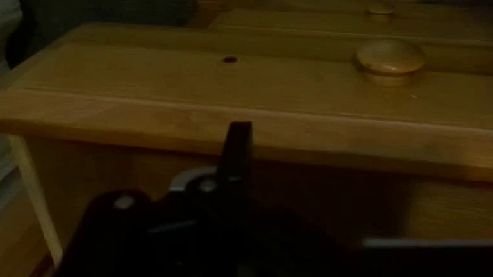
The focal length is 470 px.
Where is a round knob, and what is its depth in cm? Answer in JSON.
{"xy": [390, 59], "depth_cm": 28.9}
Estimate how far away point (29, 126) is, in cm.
28.0
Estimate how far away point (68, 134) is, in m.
0.277
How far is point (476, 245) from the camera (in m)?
0.096
